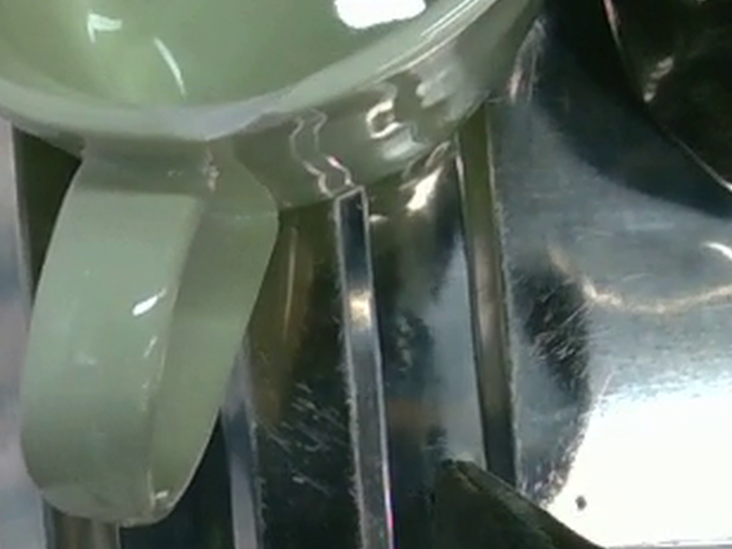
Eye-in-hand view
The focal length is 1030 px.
I need to know: is the spot at pixel (426, 445) over 10 cm from the camera? Reply YES or NO.
Answer:
YES
Estimate the distance from the camera to the spot at pixel (638, 428). Report lengths in cm. Just the number.
Answer:
17.6
Tell me the distance between the camera and the spot at pixel (269, 322). Report lengths in cm. Just the number.
Answer:
17.8
Is the spot at pixel (112, 8) out past 12 cm from the camera? Reply YES or NO.
Answer:
YES
How much distance separates the camera from the spot at pixel (490, 352), in cm? Just the number.
Answer:
17.7
